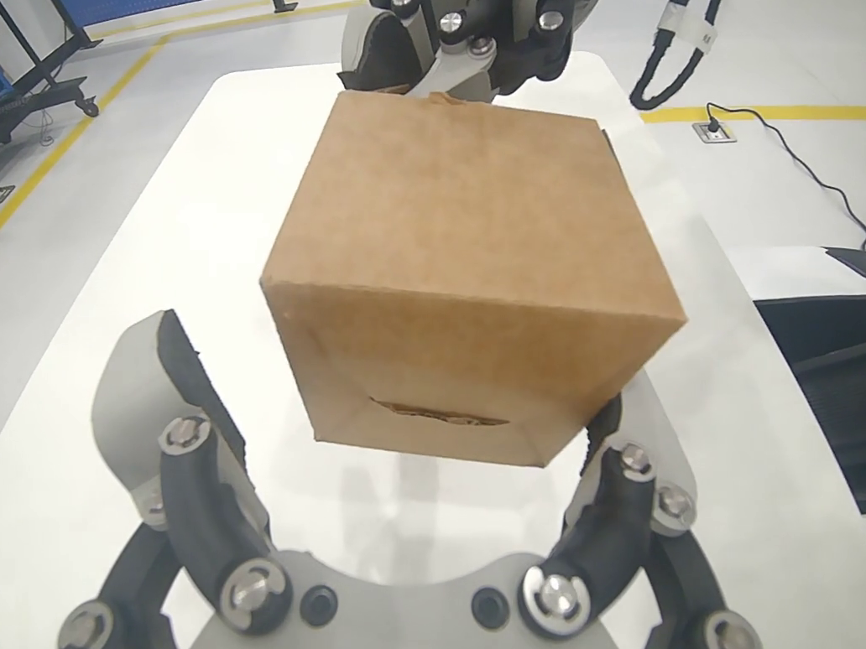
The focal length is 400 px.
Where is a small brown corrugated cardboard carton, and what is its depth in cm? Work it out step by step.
Pixel: (466, 281)
Edges: (270, 253), (681, 308)
Apparent size = √((681 − 270)² + (308 − 253)²) = 415 px
True size ≈ 7.8 cm
Depth = focal length × true size ÷ apparent size = 400 × 7.8 ÷ 415 = 7.5 cm
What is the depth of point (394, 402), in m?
0.107
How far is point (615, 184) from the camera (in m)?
0.096
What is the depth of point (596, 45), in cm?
188.6
